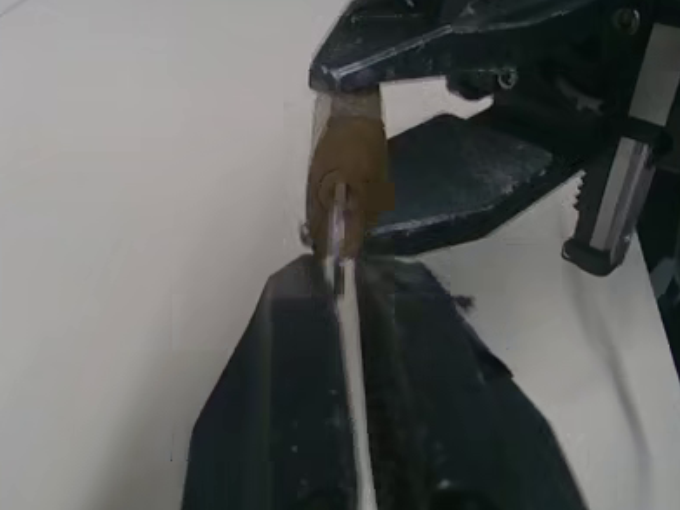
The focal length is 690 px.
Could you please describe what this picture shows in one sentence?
Dark gripper fingers in the foreground reach toward a small brownish object with a thin silvery piece at its front, while another dark gripper holds the object from the upper right, above a plain pale surface.

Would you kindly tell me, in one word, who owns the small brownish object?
Unknown, as the photo can't show that, I'm afraid.

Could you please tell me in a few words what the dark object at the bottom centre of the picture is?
A pair of gripper fingers.

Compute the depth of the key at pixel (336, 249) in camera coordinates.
9.6 centimetres

